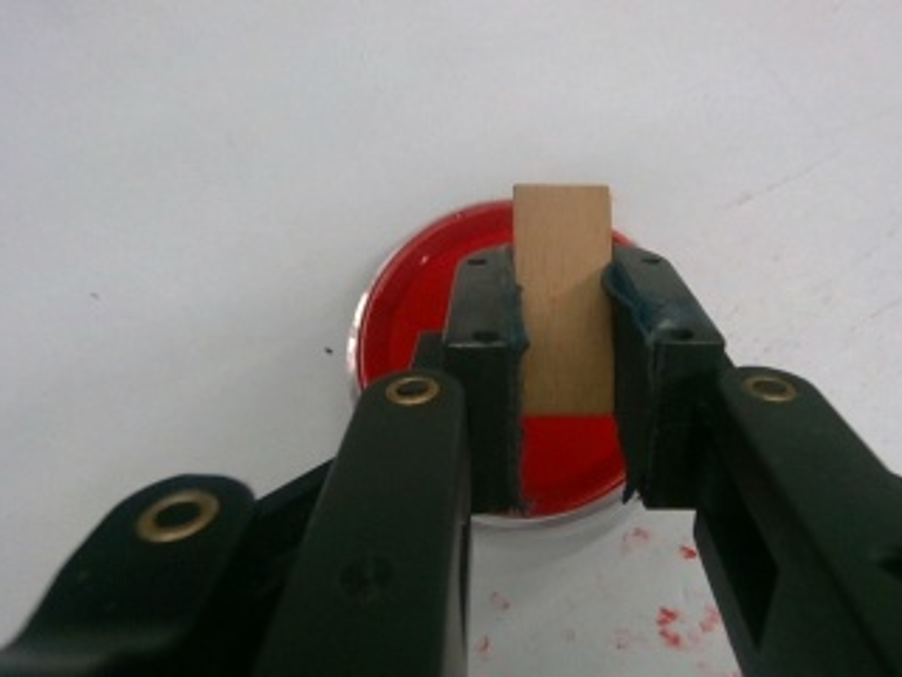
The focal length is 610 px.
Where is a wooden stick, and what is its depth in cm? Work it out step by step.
Position in the image: (562, 300)
Edge pixels: (561, 183), (565, 415)
Size in pixels = sqrt((565 - 561)^2 + (415 - 183)^2) = 232 px
Real size: about 3.8 cm
Distance = focal length * real size / size in pixels = 610 * 3.8 / 232 = 10.0 cm
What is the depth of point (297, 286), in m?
0.156
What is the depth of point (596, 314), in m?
0.101
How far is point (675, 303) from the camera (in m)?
0.089
